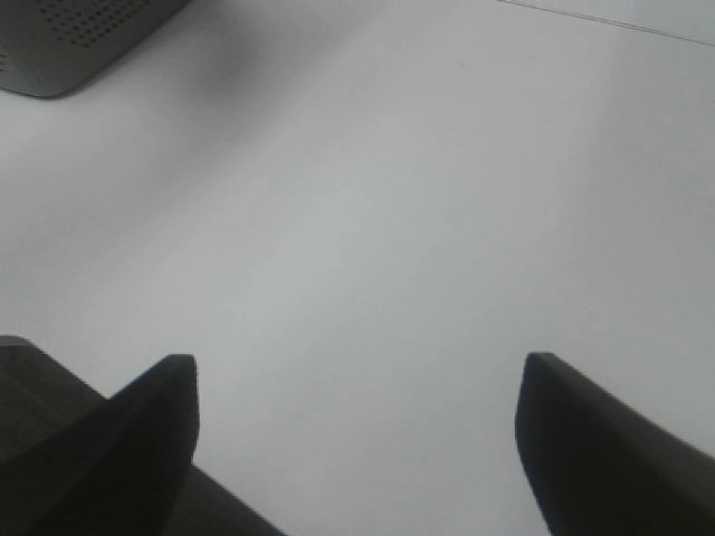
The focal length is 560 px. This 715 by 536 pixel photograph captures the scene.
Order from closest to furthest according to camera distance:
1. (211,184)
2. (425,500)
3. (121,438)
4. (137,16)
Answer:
(121,438)
(425,500)
(211,184)
(137,16)

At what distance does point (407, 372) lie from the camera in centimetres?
37.1

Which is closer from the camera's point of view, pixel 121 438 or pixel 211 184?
pixel 121 438

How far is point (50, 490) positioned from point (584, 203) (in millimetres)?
427

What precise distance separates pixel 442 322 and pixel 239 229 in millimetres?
183

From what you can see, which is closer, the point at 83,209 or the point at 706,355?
the point at 706,355

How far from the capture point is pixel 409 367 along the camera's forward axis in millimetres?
373

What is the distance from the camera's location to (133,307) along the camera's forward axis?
427mm

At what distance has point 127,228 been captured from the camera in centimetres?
47.2

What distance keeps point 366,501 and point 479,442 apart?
76 mm

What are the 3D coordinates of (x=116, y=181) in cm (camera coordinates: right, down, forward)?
(-21.6, -6.0, 50.5)

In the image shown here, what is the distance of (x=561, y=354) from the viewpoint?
366 mm

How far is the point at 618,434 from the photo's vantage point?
0.277 ft

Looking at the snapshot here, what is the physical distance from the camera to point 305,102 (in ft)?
1.755

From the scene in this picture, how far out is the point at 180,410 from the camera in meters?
0.107

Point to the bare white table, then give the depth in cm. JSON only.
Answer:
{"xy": [369, 200], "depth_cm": 46.0}

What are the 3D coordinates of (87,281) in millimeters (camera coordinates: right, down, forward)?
(-213, 26, 445)

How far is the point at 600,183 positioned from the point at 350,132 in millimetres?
215
